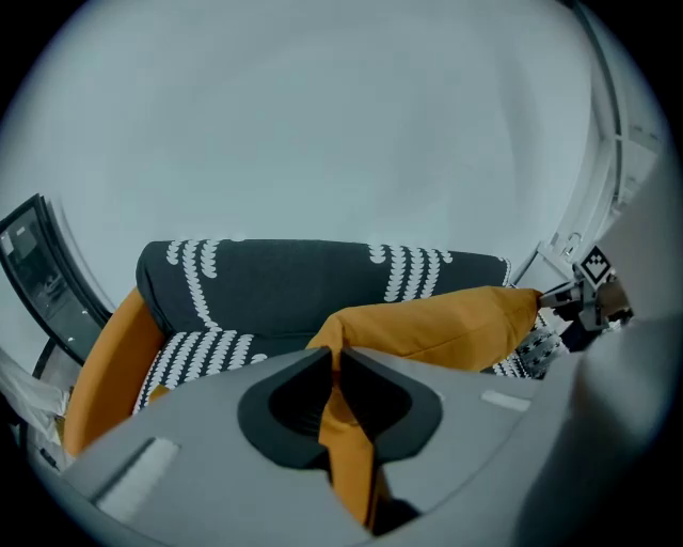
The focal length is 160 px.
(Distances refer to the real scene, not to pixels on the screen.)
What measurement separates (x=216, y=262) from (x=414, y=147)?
59.8cm

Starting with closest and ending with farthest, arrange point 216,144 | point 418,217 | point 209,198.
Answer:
point 216,144
point 209,198
point 418,217

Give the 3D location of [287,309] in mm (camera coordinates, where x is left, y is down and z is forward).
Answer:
(159, 106, 458)

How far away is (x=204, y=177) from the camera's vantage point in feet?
0.983

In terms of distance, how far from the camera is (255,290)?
41.9cm

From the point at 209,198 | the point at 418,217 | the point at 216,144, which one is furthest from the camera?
the point at 418,217

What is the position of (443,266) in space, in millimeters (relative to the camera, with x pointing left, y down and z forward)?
(-344, -24, 492)

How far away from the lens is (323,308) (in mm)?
473

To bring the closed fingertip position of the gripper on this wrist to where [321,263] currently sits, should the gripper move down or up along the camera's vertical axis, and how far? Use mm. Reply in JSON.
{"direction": "up", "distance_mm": 80}

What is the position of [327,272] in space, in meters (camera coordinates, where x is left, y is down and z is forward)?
(0.039, -0.002, 0.433)

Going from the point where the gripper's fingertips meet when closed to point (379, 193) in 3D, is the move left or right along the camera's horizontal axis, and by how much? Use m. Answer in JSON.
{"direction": "right", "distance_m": 0.092}

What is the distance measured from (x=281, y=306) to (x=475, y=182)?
2.352 ft

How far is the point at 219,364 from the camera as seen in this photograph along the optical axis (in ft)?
1.244

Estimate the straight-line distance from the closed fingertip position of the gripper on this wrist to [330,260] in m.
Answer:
0.330

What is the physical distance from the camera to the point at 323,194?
1.248 feet

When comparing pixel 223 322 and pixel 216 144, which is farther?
pixel 223 322

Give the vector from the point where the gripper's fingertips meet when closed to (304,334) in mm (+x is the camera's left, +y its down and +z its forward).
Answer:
(133, 156, 413)

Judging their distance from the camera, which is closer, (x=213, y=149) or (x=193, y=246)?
(x=213, y=149)

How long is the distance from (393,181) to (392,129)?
0.419ft

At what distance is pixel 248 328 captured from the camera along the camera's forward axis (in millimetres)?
476

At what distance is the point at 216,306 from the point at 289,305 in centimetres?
23.6

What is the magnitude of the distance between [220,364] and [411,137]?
0.817m

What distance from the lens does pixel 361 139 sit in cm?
30.9

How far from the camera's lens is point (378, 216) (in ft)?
1.417

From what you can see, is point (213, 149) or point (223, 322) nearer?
point (213, 149)

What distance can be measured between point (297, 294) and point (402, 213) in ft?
1.252

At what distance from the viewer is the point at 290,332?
0.508m
